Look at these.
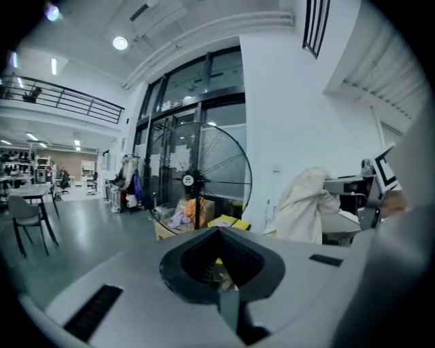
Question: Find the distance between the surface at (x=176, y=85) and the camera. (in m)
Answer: 2.44 meters

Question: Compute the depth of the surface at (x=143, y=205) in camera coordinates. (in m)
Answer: 2.54 meters

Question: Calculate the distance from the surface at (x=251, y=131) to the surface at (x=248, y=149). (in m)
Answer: 0.24 meters

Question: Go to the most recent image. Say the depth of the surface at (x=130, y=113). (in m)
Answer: 2.74 meters

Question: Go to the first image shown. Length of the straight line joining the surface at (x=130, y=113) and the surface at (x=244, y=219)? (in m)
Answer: 4.71 meters

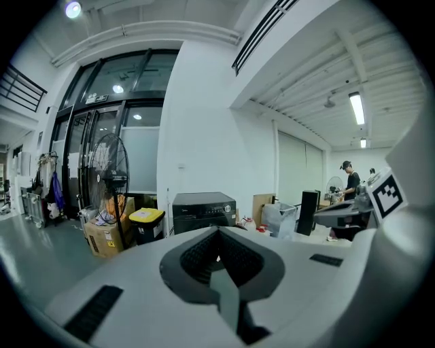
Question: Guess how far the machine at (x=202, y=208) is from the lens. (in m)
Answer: 0.86 meters

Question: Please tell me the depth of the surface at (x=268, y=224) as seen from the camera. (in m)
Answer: 1.74 meters

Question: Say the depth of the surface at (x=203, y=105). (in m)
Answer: 1.59 meters

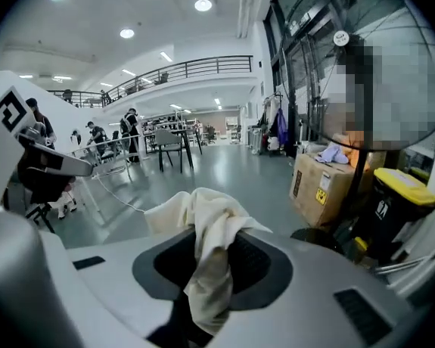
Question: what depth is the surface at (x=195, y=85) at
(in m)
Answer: 3.92 meters

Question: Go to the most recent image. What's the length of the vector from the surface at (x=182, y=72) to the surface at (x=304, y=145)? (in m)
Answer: 5.61 meters

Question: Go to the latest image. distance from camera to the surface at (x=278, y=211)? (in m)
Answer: 0.95 meters

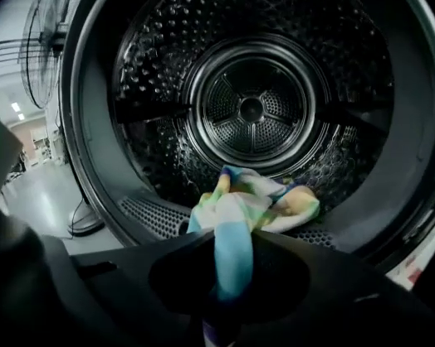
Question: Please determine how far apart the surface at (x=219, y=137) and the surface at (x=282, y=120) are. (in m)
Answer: 0.28 meters

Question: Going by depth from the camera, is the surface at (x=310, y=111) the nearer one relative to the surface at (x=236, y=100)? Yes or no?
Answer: yes

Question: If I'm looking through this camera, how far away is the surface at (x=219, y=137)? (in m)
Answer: 0.55 meters

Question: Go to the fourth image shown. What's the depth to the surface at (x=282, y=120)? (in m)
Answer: 0.43 meters

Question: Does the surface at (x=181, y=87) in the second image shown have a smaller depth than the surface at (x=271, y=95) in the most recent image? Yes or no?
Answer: no

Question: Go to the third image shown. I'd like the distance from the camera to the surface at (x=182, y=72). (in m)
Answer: 3.89 meters

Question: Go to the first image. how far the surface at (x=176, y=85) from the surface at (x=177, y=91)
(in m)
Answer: 0.33 meters

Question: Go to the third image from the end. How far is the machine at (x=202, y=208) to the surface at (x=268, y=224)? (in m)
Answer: 1.57 meters

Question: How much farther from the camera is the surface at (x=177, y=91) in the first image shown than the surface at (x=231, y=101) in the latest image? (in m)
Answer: 1.90 meters

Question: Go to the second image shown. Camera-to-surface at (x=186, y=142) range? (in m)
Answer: 1.54 meters

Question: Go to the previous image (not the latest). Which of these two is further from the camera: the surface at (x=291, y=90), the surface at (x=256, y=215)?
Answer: the surface at (x=291, y=90)

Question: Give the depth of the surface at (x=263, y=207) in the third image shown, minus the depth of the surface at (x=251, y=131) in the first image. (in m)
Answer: -0.16 meters

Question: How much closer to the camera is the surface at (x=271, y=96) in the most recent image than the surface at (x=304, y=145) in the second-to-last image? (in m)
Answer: 0.66 meters

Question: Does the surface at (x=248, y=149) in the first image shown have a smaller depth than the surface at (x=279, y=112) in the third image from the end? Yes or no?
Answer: yes

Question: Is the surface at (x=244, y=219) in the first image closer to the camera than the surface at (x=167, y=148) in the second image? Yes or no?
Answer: yes

